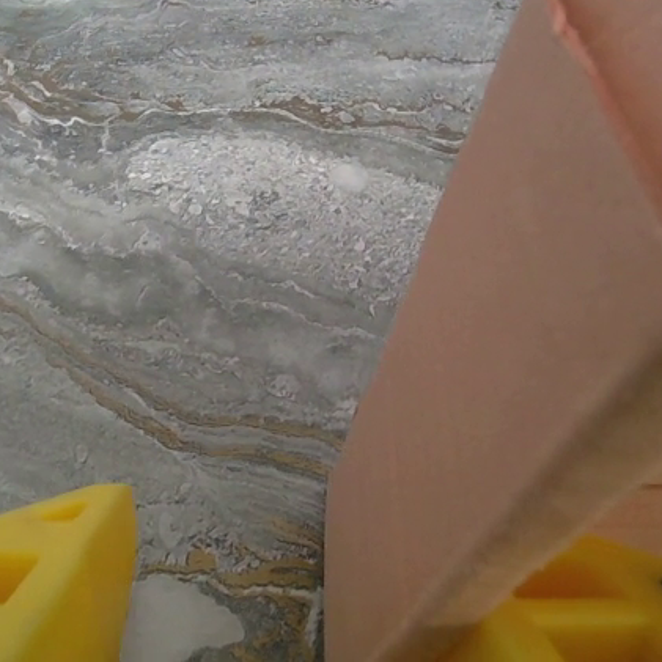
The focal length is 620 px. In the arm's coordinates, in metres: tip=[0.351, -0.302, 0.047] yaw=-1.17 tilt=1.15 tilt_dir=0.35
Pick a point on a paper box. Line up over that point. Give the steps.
Paper box: pixel (568, 343)
Going straight down, the gripper lands at: (246, 571)
Offset right in the picture: about 0.017 m
Offset up in the picture: about -0.007 m (measured parallel to the ground, though from here the point appears above the landing spot)
Picture right, in the arm's axes = (cos(yaw), sin(yaw)) = (cos(-1.17), sin(-1.17)) = (0.390, -0.921)
Picture up, in the arm's axes = (-sin(yaw), cos(yaw)) = (0.921, 0.390)
Move = offset right * picture right + offset up * picture up = 0.017 * (0.390, -0.921) + (-0.007) * (0.921, 0.390) = (0.000, -0.018) m
Goal = tip + move = (0.351, -0.302) + (0.000, -0.018) = (0.351, -0.320) m
Length of the move = sqrt(0.000^2 + (-0.018)^2) = 0.018 m
Lined up before the move (within 0.02 m)? 0.018 < 0.02, so yes
